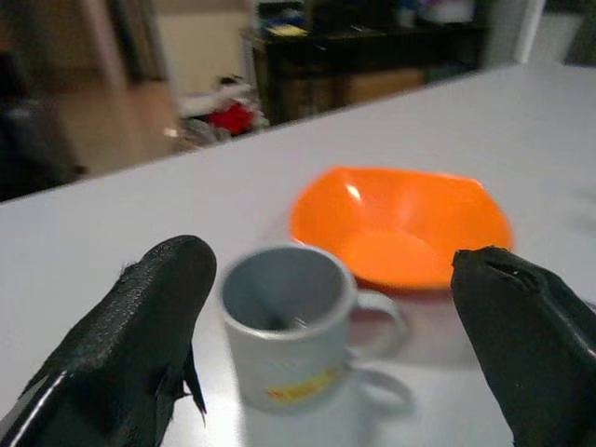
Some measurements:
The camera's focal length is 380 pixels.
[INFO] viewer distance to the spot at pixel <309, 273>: 265 mm
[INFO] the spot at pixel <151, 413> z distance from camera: 68 mm
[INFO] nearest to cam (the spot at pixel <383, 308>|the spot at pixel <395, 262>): the spot at pixel <383, 308>
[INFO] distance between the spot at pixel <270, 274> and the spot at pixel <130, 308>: 204 mm
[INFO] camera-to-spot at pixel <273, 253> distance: 267 mm
